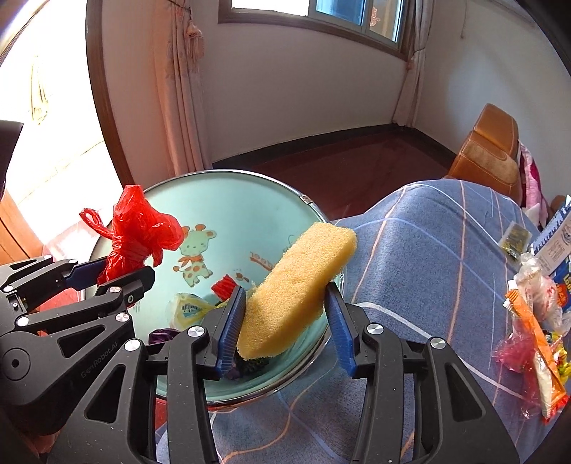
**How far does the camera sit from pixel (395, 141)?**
Around 76.4 inches.

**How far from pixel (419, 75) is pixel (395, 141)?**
Around 32.3 inches.

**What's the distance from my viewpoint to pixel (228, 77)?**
Around 32.8 inches.

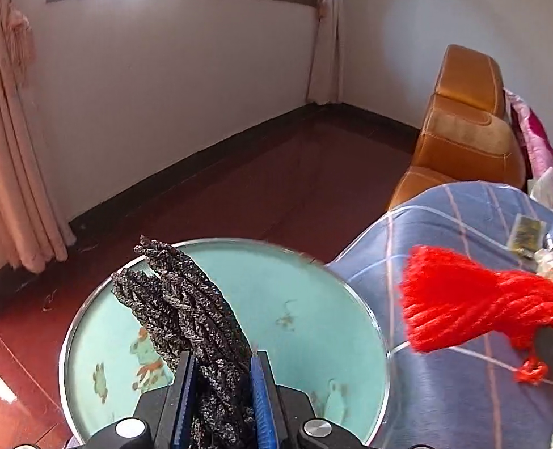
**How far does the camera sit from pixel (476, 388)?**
Around 7.6 inches.

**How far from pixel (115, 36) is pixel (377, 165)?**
Around 65.0 inches.

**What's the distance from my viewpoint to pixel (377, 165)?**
Around 83.6 inches.

